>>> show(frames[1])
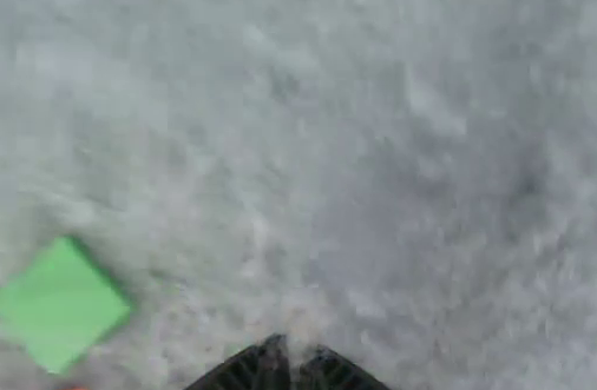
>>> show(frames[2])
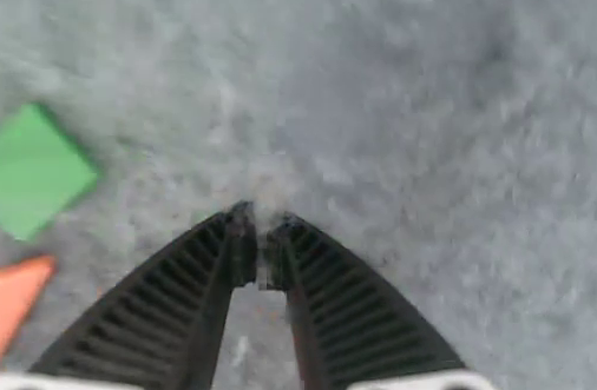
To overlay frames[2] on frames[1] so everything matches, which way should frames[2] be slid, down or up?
down
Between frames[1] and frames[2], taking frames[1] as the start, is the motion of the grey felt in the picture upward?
yes
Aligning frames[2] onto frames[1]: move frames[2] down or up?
down
